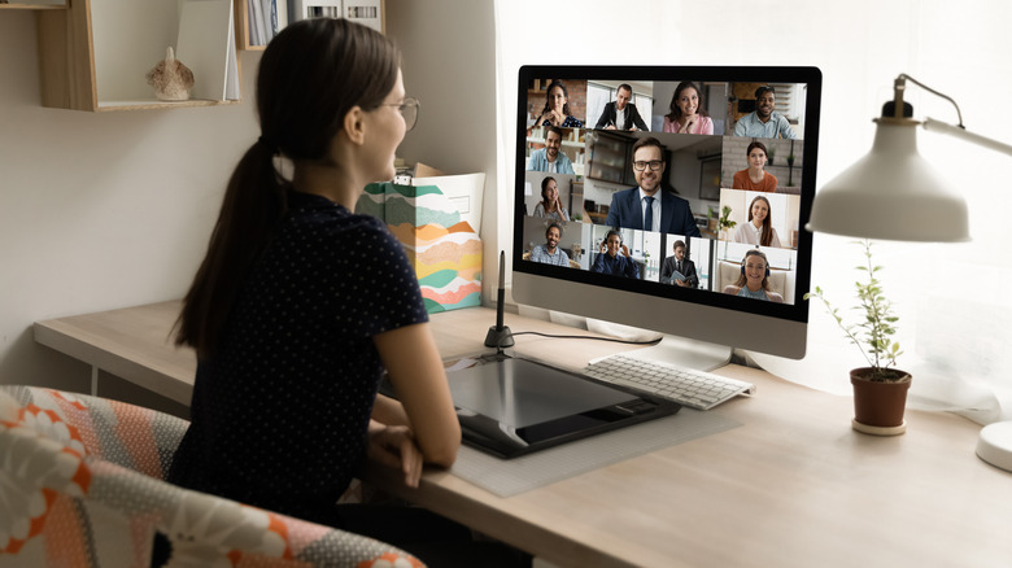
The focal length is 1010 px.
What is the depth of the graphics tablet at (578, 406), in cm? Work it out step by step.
Endpoints: (469, 443), (654, 396)
Physical span ~ 29.4 cm
Span in the image = sqrt((654 - 469)**2 + (443 - 396)**2) = 191 px
Depth = focal length * physical span / span in the image = 1010 * 29.4 / 191 = 155.5 cm
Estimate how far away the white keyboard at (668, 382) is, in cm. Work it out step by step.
Endpoints: (594, 360), (747, 395)
Physical span ~ 26.6 cm
Span in the image = sqrt((747 - 594)**2 + (395 - 360)**2) = 157 px
Depth = focal length * physical span / span in the image = 1010 * 26.6 / 157 = 171.1 cm
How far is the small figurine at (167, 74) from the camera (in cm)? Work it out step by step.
Endpoints: (157, 63), (188, 99)
Physical span ~ 10.0 cm
Span in the image = sqrt((188 - 157)**2 + (99 - 63)**2) = 48 px
Depth = focal length * physical span / span in the image = 1010 * 10.0 / 48 = 210.4 cm
